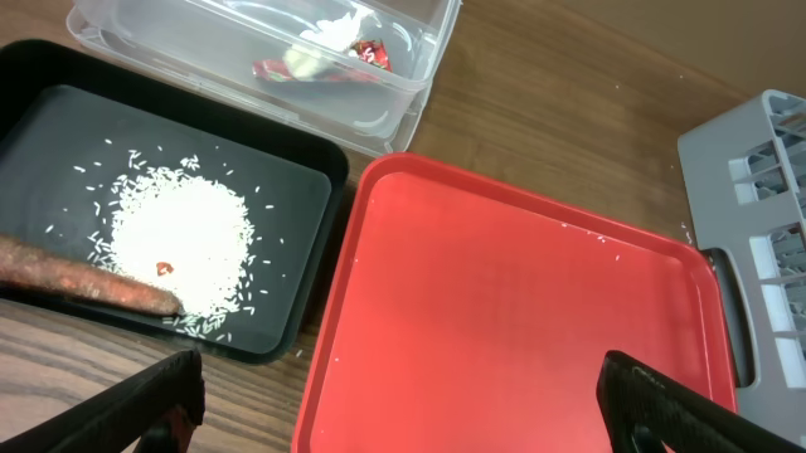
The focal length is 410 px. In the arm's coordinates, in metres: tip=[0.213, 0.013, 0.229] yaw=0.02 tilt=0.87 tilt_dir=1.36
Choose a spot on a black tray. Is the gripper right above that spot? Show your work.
Black tray: pixel (79, 102)
Spot straight below the gripper: (318, 383)
Error right in the image ~ -0.215 m
Error up in the image ~ 0.214 m
Image right, in the arm's axes = (cos(yaw), sin(yaw)) = (cos(0.02), sin(0.02)) = (1.000, 0.020)
Image up, in the arm's axes = (-sin(yaw), cos(yaw)) = (-0.020, 1.000)
Move = error right * image right + error up * image up = -0.215 * (1.000, 0.020) + 0.214 * (-0.020, 1.000) = (-0.219, 0.210) m
Target = tip + move = (0.213, 0.013) + (-0.219, 0.210) = (-0.006, 0.223) m
Distance to move = sqrt((-0.219)**2 + 0.210**2) = 0.303 m
Lined up (within 0.02 m)? 0.303 >= 0.02, so no
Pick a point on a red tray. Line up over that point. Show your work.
Red tray: pixel (496, 283)
Spot straight below the gripper: (318, 383)
Error right in the image ~ 0.157 m
Error up in the image ~ 0.090 m
Image right, in the arm's axes = (cos(yaw), sin(yaw)) = (cos(0.02), sin(0.02)) = (1.000, 0.020)
Image up, in the arm's axes = (-sin(yaw), cos(yaw)) = (-0.020, 1.000)
Move = error right * image right + error up * image up = 0.157 * (1.000, 0.020) + 0.090 * (-0.020, 1.000) = (0.155, 0.093) m
Target = tip + move = (0.213, 0.013) + (0.155, 0.093) = (0.368, 0.106) m
Distance to move = sqrt(0.155**2 + 0.093**2) = 0.181 m
Lined up before the move (within 0.02 m)? 0.181 >= 0.02, so no
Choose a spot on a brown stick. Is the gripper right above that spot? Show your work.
Brown stick: pixel (34, 269)
Spot straight below the gripper: (318, 383)
Error right in the image ~ -0.192 m
Error up in the image ~ 0.066 m
Image right, in the arm's axes = (cos(yaw), sin(yaw)) = (cos(0.02), sin(0.02)) = (1.000, 0.020)
Image up, in the arm's axes = (-sin(yaw), cos(yaw)) = (-0.020, 1.000)
Move = error right * image right + error up * image up = -0.192 * (1.000, 0.020) + 0.066 * (-0.020, 1.000) = (-0.193, 0.062) m
Target = tip + move = (0.213, 0.013) + (-0.193, 0.062) = (0.020, 0.075) m
Distance to move = sqrt((-0.193)**2 + 0.062**2) = 0.203 m
Lined up (within 0.02 m)? 0.203 >= 0.02, so no
